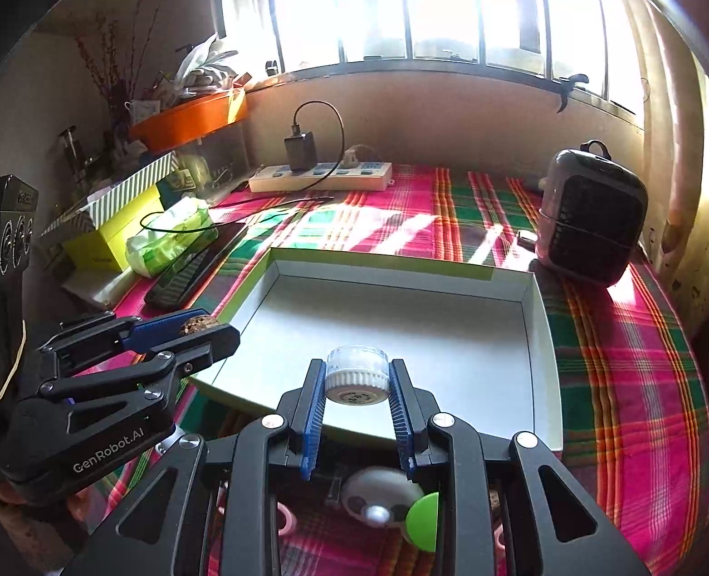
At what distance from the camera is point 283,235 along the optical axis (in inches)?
13.49

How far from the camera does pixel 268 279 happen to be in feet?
0.850

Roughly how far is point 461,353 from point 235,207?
426 mm

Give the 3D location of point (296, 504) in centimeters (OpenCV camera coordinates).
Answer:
(-3.5, 12.8, 12.6)

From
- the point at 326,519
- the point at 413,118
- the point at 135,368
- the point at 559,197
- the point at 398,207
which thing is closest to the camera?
the point at 135,368

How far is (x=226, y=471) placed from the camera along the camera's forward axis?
0.201 feet

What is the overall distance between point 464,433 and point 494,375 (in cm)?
12.8

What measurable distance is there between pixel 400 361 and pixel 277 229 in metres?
0.292

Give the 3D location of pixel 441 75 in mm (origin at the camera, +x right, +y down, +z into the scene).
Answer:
(162, -402, 394)

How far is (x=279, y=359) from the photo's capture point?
0.672ft

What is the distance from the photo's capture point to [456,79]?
389 mm

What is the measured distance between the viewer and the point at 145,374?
8.4cm

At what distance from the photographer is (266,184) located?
0.464m

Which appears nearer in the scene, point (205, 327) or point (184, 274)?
point (205, 327)

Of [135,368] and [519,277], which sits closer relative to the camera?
[135,368]

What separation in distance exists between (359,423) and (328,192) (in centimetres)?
36.1

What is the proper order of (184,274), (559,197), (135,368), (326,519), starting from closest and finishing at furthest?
(135,368), (326,519), (559,197), (184,274)

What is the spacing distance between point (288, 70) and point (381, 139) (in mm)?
274

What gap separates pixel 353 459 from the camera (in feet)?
0.456

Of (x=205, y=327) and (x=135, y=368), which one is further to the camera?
(x=205, y=327)

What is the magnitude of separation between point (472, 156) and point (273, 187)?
38.9cm

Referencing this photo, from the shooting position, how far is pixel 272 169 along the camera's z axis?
496 mm

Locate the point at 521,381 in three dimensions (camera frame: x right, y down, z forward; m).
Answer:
(0.121, 0.066, 0.167)
